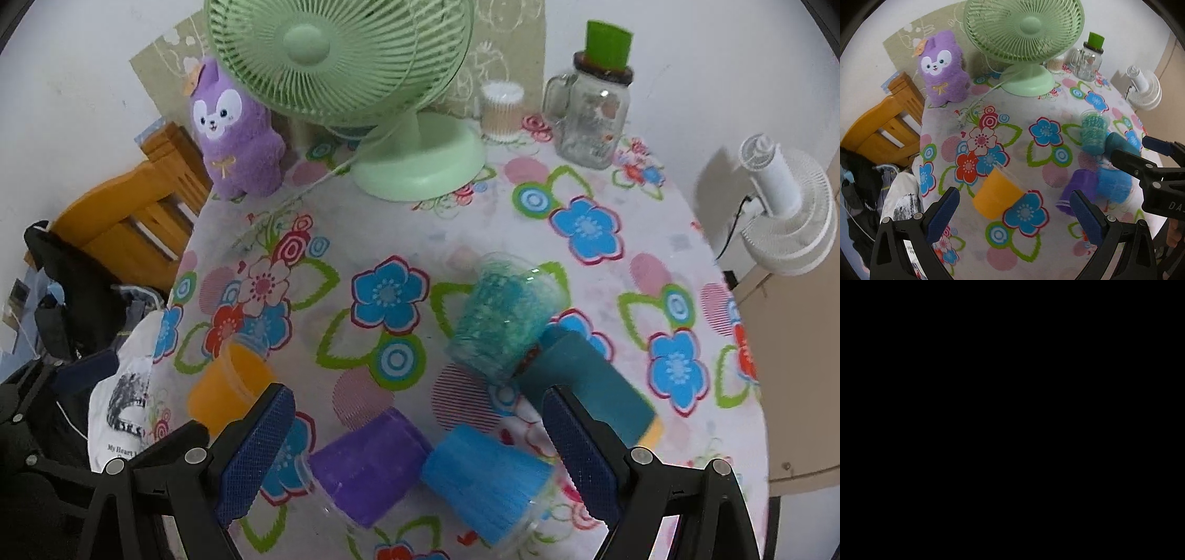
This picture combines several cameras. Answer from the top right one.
depth reading for the flowered tablecloth at pixel <1034, 151> (mm) = 278
range the flowered tablecloth at pixel <1034, 151> to the surface at <980, 53> (mm) = 347
relative depth the purple plush toy at pixel <943, 69> wrt the green fan at pixel <1025, 43> (mm) = 83
the green glitter cup at pixel <1094, 131> range from camera (mm) = 231
the orange cup at pixel <998, 195> distance from lens (mm) = 190
the blue cup at pixel <1113, 186> distance from the orange cup at pixel <998, 195> (mm) = 204
